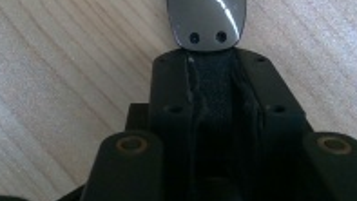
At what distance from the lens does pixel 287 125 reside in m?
0.07

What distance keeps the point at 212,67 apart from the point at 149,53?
0.03 metres

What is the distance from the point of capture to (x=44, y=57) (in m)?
0.11

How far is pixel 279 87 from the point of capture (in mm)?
78

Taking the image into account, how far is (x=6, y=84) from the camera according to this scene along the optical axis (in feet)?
0.37

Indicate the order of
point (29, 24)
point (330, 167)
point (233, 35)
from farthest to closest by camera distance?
point (29, 24), point (233, 35), point (330, 167)

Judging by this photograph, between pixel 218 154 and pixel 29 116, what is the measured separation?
0.06 meters

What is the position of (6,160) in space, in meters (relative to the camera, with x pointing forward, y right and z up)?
(0.115, -0.050, -0.017)

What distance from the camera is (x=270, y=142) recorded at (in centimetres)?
7.2

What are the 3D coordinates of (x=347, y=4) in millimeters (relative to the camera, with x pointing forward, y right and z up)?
(107, 47, 27)

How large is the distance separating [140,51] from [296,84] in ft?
0.15

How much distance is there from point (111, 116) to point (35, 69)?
2.5 cm

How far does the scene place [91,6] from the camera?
10.8 cm

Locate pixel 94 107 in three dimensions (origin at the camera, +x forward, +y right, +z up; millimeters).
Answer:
(113, -24, -2)

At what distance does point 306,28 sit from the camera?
0.11m

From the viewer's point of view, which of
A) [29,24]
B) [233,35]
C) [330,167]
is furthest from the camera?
[29,24]

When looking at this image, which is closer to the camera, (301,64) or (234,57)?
(234,57)

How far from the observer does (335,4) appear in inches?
4.21

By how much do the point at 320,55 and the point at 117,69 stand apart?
0.06 meters

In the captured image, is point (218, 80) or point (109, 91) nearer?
point (218, 80)

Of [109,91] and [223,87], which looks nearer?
[223,87]

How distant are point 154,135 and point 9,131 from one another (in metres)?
0.06

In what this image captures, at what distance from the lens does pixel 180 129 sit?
72 mm
